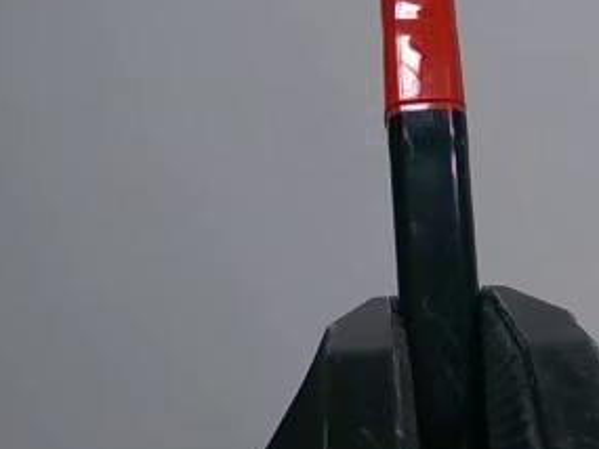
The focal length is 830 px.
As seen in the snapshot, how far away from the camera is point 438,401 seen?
0.09 m

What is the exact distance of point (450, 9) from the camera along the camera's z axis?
0.11 meters

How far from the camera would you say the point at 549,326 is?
0.08 m

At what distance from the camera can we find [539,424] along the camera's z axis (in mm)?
68

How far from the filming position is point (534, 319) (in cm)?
8.1

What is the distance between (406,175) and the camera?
0.332 feet
